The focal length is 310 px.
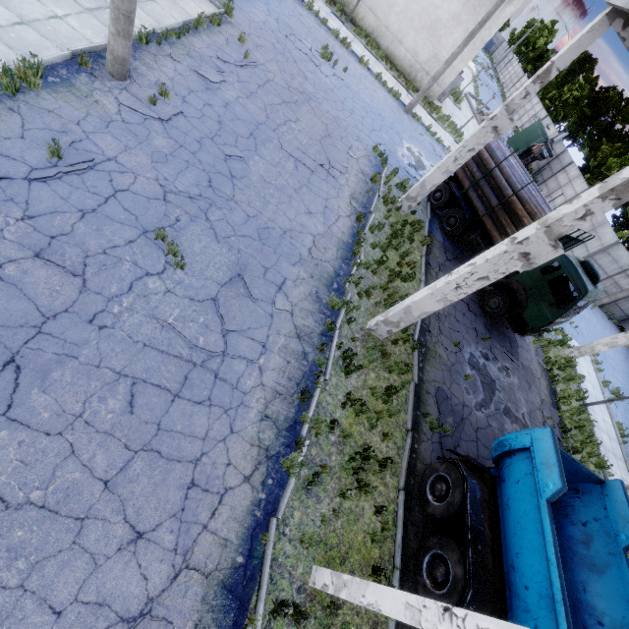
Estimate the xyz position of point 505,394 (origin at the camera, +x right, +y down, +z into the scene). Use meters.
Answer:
(7.45, 3.12, 12.26)

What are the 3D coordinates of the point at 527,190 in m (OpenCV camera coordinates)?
(8.92, -5.21, 13.18)

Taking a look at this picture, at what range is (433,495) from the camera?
7609 mm

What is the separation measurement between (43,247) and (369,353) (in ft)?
24.8

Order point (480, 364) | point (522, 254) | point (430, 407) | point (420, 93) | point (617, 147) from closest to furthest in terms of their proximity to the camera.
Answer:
point (522, 254) → point (430, 407) → point (480, 364) → point (420, 93) → point (617, 147)

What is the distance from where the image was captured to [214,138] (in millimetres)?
9227

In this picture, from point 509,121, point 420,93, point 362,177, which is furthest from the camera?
point 420,93

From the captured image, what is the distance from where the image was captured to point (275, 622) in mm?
5117

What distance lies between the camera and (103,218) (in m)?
6.37

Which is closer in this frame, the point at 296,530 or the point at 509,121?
the point at 296,530

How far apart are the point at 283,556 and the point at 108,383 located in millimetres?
4277

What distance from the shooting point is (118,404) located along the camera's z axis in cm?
518

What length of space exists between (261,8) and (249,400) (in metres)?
18.4

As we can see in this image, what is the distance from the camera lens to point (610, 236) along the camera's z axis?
24.5 m

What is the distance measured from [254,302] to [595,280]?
12.9 metres

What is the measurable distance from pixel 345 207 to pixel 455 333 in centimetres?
635

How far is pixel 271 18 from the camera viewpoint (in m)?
15.0

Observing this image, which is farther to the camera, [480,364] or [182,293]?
[480,364]

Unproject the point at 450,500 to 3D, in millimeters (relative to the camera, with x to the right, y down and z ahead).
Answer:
(3045, 4166, 7035)

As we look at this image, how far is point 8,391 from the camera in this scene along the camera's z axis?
4520 millimetres

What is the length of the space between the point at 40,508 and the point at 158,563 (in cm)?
179

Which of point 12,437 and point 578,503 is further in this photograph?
point 578,503

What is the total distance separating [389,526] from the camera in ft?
22.2
